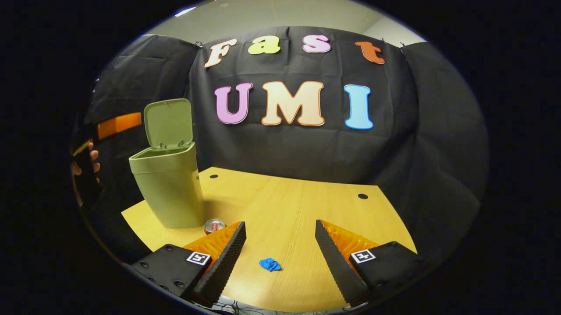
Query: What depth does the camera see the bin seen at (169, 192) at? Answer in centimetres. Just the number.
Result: 28.5
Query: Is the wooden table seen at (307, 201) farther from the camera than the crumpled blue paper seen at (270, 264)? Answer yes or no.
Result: yes
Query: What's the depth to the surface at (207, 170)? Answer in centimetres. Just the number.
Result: 87.0
